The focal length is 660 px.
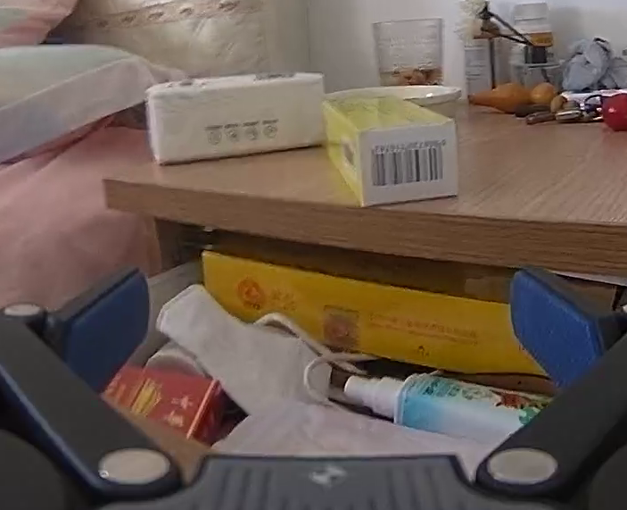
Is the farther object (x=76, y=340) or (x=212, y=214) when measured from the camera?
(x=212, y=214)

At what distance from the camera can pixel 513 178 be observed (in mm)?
359

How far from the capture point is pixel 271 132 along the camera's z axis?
0.49 m

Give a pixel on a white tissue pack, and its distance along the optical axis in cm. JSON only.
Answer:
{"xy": [229, 113], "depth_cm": 47.9}

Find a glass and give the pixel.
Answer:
(408, 51)

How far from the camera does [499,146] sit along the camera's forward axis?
17.50 inches

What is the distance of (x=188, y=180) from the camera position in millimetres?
426

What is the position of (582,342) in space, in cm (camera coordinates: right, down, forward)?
(4.3, 1.6, 10.1)

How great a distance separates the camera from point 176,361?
0.41 meters

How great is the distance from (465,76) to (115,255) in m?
0.44

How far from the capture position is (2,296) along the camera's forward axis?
0.47m

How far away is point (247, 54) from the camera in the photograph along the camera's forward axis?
0.76 metres

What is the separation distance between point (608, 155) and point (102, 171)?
17.48 inches

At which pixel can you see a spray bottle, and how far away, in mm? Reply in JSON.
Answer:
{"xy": [454, 397], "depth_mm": 344}

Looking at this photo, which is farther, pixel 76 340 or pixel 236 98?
pixel 236 98

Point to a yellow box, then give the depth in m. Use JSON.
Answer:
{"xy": [363, 310], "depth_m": 0.401}

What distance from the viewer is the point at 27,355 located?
84 millimetres

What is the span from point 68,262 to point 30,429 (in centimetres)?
49.2

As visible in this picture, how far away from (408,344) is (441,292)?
0.04m

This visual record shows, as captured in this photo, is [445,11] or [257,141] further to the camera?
[445,11]

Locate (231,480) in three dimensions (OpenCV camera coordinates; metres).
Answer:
(-0.008, 0.022, 0.062)

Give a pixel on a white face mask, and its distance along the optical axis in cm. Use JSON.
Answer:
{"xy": [229, 343], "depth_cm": 41.1}

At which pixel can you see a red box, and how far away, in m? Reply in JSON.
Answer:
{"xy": [167, 389], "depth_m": 0.390}
